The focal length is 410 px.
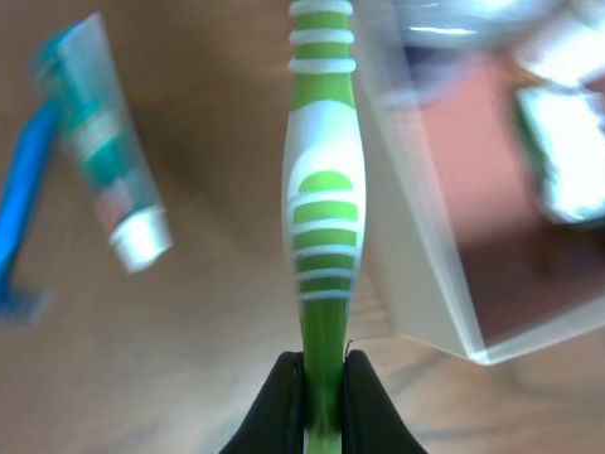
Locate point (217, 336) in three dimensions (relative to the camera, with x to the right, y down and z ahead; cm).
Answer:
(-5.1, 6.6, 24.7)

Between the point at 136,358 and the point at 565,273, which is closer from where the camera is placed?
the point at 136,358

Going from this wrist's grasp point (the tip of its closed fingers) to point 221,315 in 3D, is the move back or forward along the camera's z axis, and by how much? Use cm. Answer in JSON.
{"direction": "forward", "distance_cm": 15.4}

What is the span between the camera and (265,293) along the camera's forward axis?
0.837 ft

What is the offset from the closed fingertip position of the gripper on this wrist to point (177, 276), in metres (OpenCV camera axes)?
(-0.077, -0.004, 0.153)

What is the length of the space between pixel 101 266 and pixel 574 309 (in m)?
0.314

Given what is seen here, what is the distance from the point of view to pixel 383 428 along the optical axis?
0.214ft

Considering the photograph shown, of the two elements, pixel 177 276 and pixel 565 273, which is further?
pixel 565 273

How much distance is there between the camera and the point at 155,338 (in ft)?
0.794

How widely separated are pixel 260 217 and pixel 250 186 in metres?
0.021

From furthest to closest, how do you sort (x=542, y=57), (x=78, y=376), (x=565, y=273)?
(x=565, y=273)
(x=542, y=57)
(x=78, y=376)

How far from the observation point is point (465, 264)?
27.6 cm

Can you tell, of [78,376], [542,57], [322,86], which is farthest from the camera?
[542,57]

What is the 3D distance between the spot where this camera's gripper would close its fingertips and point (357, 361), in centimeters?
1.3

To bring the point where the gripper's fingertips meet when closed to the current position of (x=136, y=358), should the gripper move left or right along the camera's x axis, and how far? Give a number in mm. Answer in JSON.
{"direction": "left", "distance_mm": 98}

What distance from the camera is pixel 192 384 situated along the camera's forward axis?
0.793ft

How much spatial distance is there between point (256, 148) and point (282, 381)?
0.671ft

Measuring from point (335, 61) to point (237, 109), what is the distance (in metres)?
0.198

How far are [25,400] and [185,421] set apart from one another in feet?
0.288

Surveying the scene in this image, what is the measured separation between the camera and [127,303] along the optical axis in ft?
0.795

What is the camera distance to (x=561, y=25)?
237 mm

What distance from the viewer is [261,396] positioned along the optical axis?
7.6 centimetres

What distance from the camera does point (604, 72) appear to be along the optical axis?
0.258 m

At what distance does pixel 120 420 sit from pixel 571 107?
1.139ft

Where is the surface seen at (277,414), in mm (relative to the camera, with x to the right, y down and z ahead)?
(-4, 32, 70)

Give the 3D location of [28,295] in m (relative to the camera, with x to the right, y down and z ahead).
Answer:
(-0.156, 0.039, 0.235)
